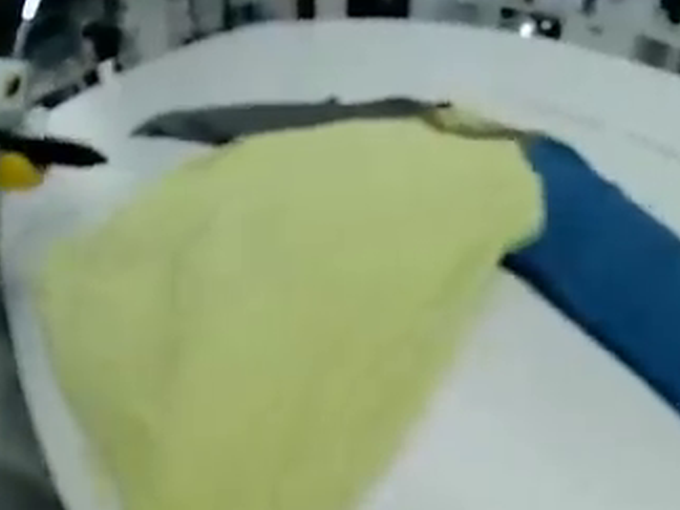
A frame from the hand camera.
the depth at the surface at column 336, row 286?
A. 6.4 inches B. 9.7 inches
B
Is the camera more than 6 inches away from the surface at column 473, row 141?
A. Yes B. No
A
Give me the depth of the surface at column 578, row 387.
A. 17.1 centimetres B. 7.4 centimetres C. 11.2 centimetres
A
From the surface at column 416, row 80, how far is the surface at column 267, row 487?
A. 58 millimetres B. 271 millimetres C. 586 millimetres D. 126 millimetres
C
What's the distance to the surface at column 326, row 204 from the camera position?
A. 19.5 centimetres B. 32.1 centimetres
B
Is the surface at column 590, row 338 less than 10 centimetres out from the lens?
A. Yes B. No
B
